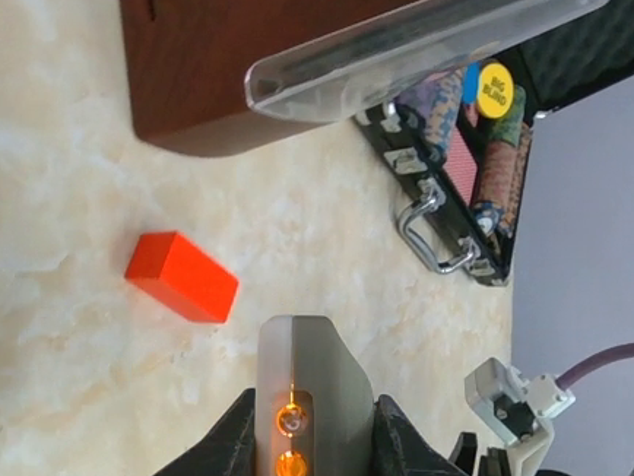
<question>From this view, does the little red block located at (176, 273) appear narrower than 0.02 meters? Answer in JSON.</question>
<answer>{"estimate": false}</answer>
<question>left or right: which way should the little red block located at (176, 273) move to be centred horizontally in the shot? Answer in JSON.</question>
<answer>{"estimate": "right"}</answer>
